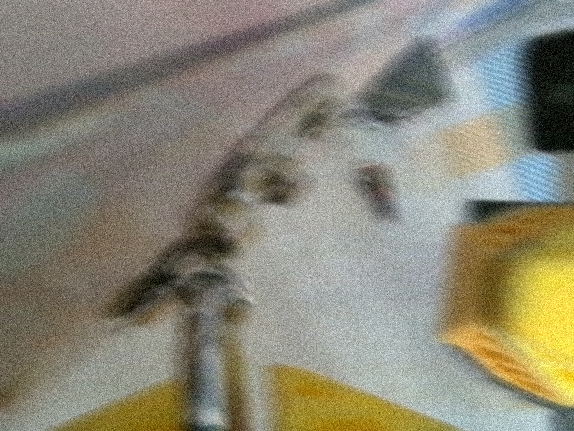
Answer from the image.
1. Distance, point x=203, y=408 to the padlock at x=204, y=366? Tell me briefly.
They're about 6 millimeters apart.
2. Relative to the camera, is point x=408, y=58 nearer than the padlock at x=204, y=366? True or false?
False.
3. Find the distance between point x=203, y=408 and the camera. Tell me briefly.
Looks like 64 millimeters.
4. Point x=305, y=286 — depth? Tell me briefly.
That's 315 millimeters.
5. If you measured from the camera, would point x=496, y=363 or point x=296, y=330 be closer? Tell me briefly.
Point x=496, y=363 is the nearer one.
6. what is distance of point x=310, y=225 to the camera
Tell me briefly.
Around 344 millimeters.
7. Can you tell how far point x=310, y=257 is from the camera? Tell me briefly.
I'd say 331 millimeters.
